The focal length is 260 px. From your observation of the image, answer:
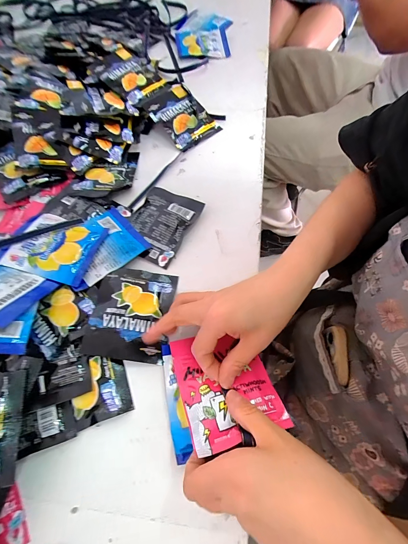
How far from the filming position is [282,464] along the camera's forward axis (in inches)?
6.87

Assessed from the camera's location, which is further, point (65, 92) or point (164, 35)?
point (164, 35)

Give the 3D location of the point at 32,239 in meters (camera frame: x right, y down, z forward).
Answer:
(-0.209, -0.040, 0.321)

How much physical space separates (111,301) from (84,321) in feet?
0.12

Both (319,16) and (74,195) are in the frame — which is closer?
(74,195)

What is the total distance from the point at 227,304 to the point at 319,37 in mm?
1346

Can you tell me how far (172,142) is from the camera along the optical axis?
426mm

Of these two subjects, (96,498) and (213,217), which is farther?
(213,217)

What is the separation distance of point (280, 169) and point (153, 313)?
61.5 cm

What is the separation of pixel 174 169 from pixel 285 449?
0.38 metres

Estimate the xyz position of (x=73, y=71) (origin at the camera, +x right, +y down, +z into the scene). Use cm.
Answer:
(-22.2, -34.2, 44.8)

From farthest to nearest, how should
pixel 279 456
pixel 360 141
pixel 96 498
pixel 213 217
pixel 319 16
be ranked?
1. pixel 319 16
2. pixel 213 217
3. pixel 360 141
4. pixel 96 498
5. pixel 279 456

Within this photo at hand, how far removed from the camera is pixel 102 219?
359 millimetres

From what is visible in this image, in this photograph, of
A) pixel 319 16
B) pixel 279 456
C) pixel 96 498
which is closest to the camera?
pixel 279 456

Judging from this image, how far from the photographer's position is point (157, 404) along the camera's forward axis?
10.61 inches

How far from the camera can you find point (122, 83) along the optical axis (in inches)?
17.14

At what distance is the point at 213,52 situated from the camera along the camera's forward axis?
21.26 inches

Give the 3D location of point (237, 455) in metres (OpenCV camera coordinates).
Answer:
(0.025, 0.135, 0.193)

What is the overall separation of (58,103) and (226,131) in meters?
0.27

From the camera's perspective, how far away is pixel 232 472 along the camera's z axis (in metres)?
0.18

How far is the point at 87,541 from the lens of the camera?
0.736ft

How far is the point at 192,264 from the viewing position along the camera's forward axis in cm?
33.7

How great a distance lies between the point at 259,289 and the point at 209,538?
216 mm
